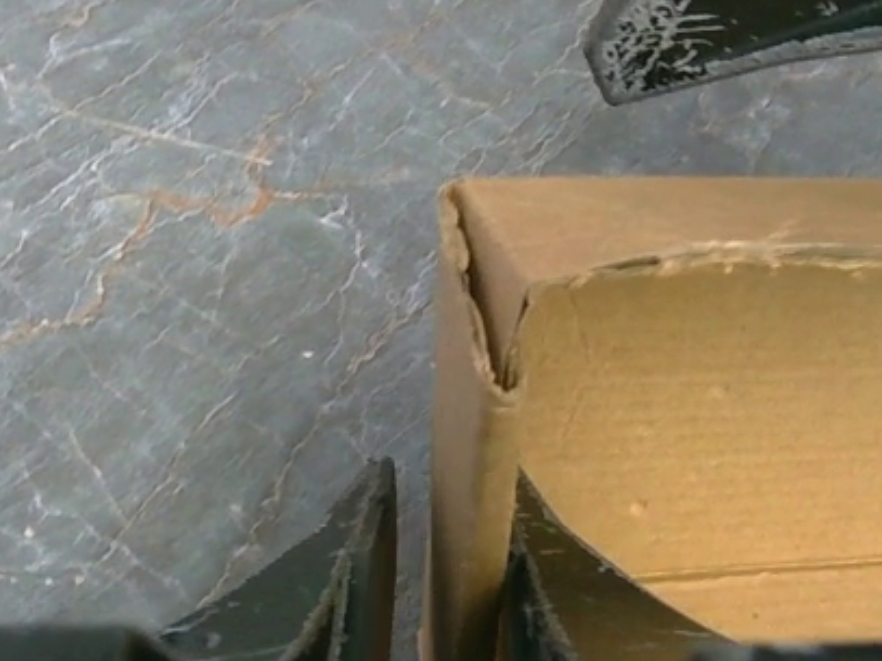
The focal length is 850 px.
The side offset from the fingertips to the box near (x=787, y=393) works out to 0.067 meters to the right.
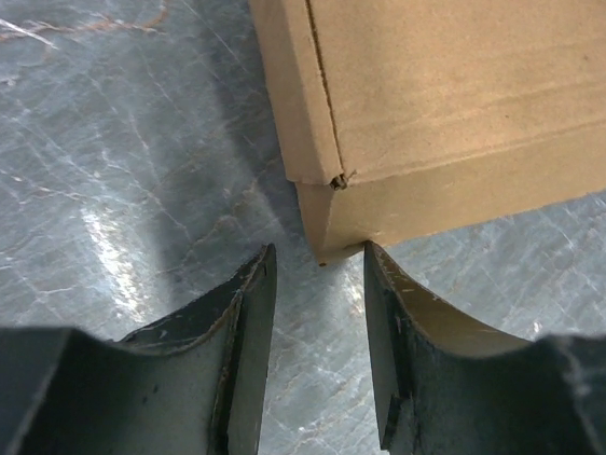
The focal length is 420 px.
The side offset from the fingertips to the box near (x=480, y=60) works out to 0.045 meters to the right.
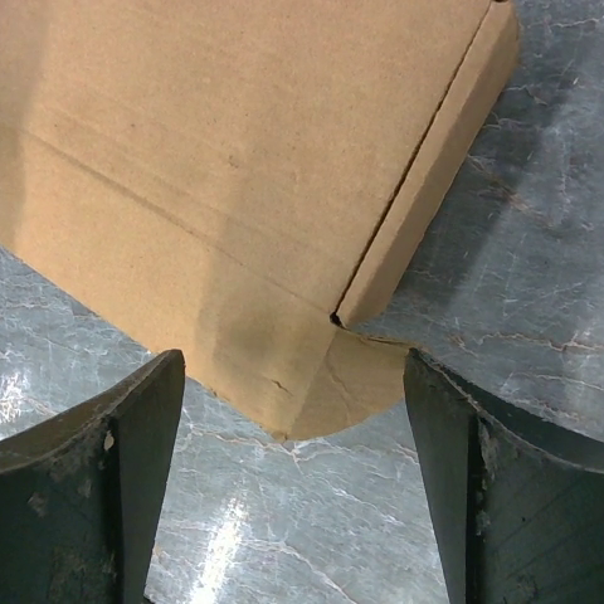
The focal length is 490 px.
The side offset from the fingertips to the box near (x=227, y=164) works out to 0.019 meters to the left.
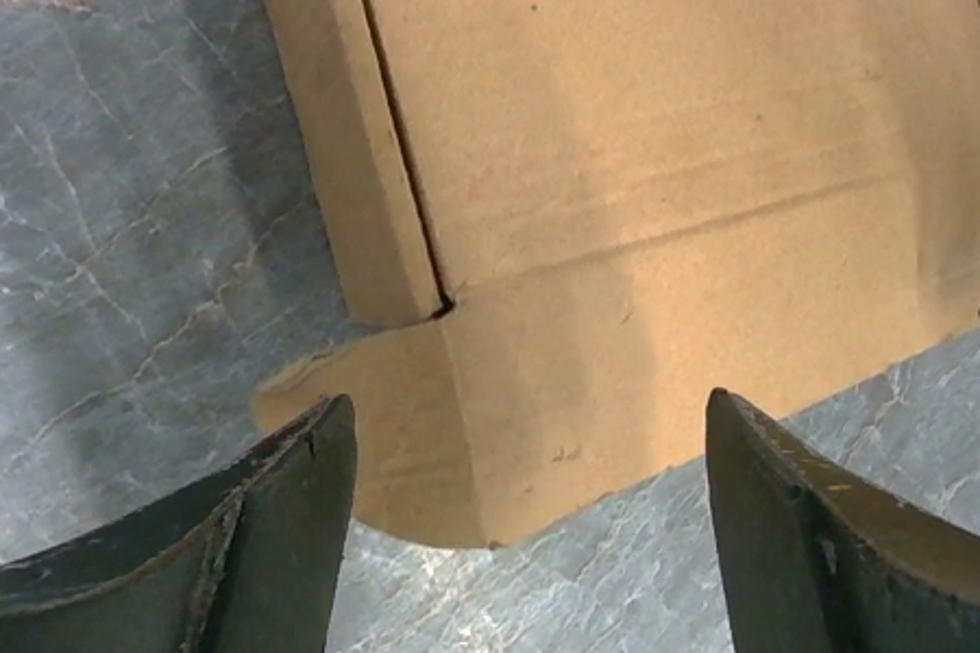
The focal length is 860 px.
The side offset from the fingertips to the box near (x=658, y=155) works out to 0.027 meters to the right.
